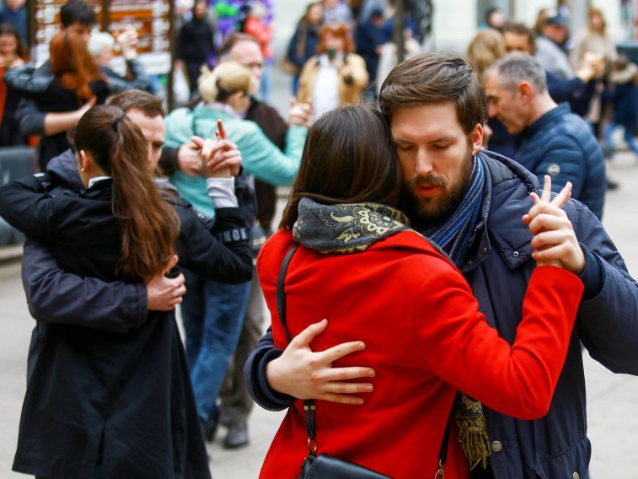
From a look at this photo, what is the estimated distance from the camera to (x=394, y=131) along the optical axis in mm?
2345

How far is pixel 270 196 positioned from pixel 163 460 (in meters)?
2.38

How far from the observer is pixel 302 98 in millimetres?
10110

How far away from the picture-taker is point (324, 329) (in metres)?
2.27

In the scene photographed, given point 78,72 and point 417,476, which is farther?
point 78,72

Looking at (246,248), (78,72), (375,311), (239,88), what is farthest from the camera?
(78,72)

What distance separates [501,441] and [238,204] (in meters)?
2.29

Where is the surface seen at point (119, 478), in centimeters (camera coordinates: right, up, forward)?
(-65, -78, 357)

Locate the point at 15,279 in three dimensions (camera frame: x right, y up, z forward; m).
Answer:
(-2.49, -0.33, 8.95)

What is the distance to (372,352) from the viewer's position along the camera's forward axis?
2.22 meters

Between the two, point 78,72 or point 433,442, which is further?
point 78,72

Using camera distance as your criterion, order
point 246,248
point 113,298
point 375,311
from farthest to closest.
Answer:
point 246,248 → point 113,298 → point 375,311

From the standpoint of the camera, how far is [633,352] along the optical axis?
2360mm

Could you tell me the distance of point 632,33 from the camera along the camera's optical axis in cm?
2158

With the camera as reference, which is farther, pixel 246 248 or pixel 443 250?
pixel 246 248

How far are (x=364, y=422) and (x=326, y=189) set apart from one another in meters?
0.49

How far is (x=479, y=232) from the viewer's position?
2.37m

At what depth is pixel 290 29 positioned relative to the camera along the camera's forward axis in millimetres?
28517

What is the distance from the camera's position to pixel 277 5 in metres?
28.5

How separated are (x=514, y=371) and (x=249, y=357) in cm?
72

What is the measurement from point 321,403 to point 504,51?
550cm

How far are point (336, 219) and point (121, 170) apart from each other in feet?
5.01

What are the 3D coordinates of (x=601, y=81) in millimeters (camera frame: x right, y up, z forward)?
(3664, 2051, 14141)
